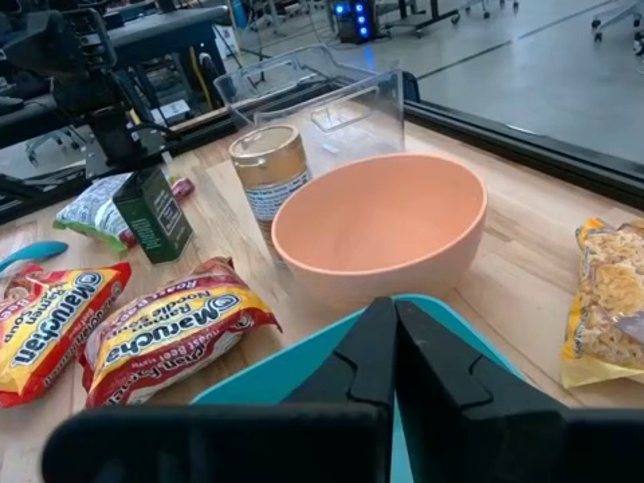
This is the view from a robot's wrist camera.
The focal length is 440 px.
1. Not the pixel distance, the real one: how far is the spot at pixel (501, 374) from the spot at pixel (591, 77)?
approx. 347.0 centimetres
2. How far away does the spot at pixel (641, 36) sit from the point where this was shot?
approx. 292.1 centimetres
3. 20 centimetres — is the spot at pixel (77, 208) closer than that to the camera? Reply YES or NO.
NO
